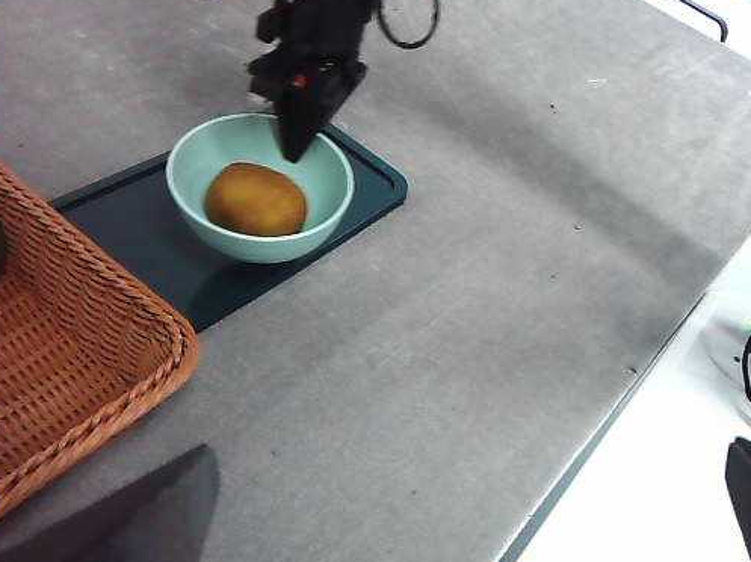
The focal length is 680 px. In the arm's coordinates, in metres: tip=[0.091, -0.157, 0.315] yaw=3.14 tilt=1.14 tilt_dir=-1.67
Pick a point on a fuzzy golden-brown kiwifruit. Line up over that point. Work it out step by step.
Fuzzy golden-brown kiwifruit: pixel (256, 200)
Spot straight below the gripper: below the image
Offset right in the image ≈ -0.121 m
Offset up in the image ≈ 0.343 m
Image right, in the arm's axes = (cos(yaw), sin(yaw)) = (cos(3.14), sin(3.14)) = (-1.000, 0.002)
Image up, in the arm's axes = (-sin(yaw), cos(yaw)) = (-0.002, -1.000)
Move = offset right × image right + offset up × image up = -0.121 × (-1.000, 0.002) + 0.343 × (-0.002, -1.000) = (0.120, -0.343) m
Goal = tip + move = (0.091, -0.157) + (0.120, -0.343) = (0.211, -0.500) m
Length of the move = √(0.120² + (-0.343)²) = 0.363 m
Already lined up (within 0.02 m)? 0.363 ≥ 0.02, so no
